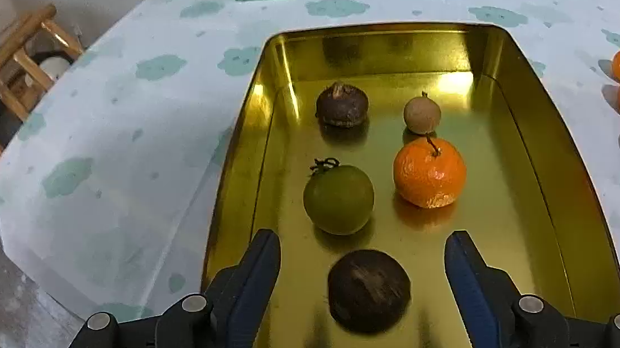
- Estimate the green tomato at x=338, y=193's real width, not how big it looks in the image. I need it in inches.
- 1.4 inches
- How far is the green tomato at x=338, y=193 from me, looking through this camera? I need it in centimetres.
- 16.6 centimetres
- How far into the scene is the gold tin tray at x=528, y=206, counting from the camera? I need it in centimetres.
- 18.8 centimetres
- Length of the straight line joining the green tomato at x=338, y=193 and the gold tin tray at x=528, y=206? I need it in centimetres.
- 11.4 centimetres
